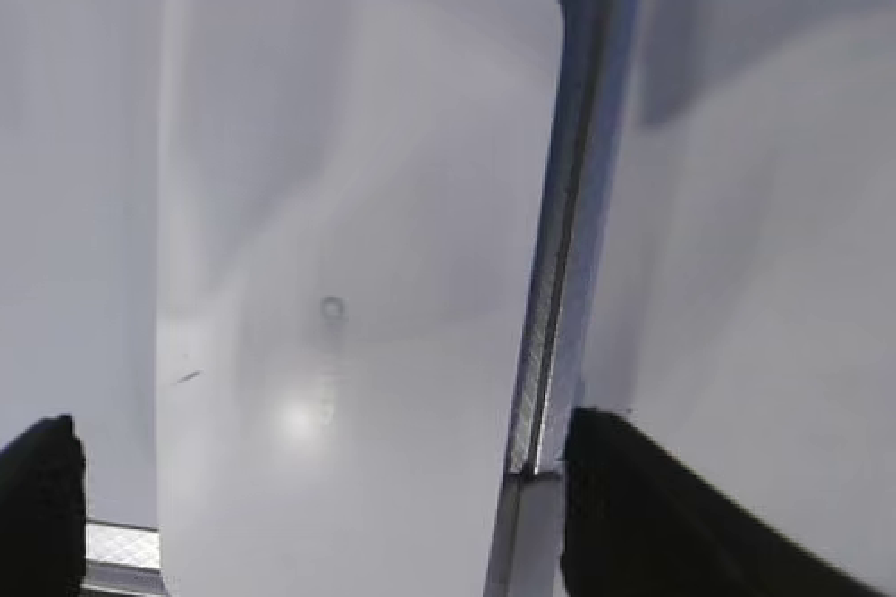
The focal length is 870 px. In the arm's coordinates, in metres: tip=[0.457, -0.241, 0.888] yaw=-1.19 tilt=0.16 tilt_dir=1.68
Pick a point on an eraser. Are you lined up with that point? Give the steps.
Eraser: pixel (351, 283)
Going straight down, the gripper lands at: (341, 379)
Error right in the picture ≈ 0.001 m
Error up in the picture ≈ 0.017 m
Picture right, in the arm's axes = (cos(yaw), sin(yaw)) = (cos(-1.19), sin(-1.19)) = (0.372, -0.928)
Picture up, in the arm's axes = (-sin(yaw), cos(yaw)) = (0.928, 0.372)
Move = error right * picture right + error up * picture up = 0.001 * (0.372, -0.928) + 0.017 * (0.928, 0.372) = (0.016, 0.005) m
Goal = tip + move = (0.457, -0.241) + (0.016, 0.005) = (0.473, -0.236) m
Distance to move = sqrt(0.016^2 + 0.005^2) = 0.017 m
Lined up (within 0.02 m)? 0.017 < 0.02, so yes
